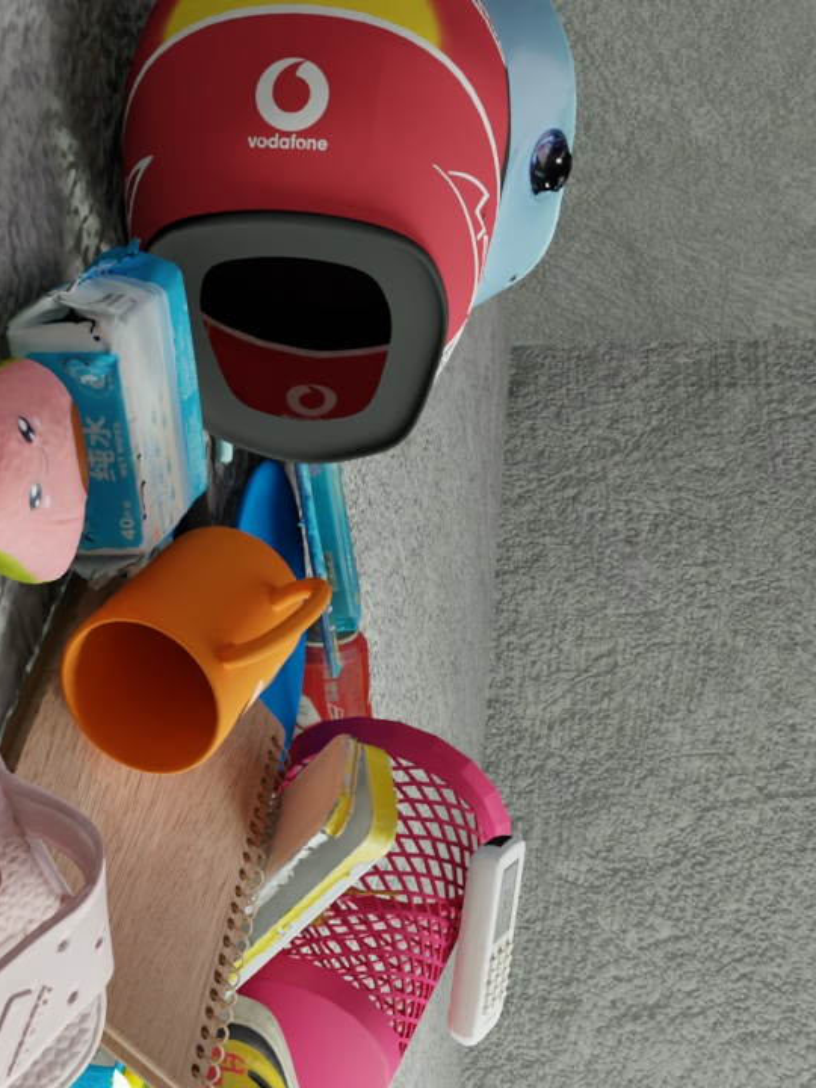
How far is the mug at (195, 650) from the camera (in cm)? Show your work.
Edge pixels: (262, 540), (98, 749)
True size across the view ≈ 11.7 cm
Size in the image = √((262 − 98)² + (749 − 540)²) = 266 px
Focal length ≈ 1390 px
Depth = focal length × true size ÷ size in the image = 1390 × 11.7 ÷ 266 = 61.1 cm
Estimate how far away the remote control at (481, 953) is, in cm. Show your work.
Edge pixels: (498, 837), (471, 1046)
True size across the view ≈ 14.3 cm
Size in the image = √((498 − 471)² + (1046 − 837)²) = 211 px
Depth = focal length × true size ÷ size in the image = 1390 × 14.3 ÷ 211 = 94.2 cm
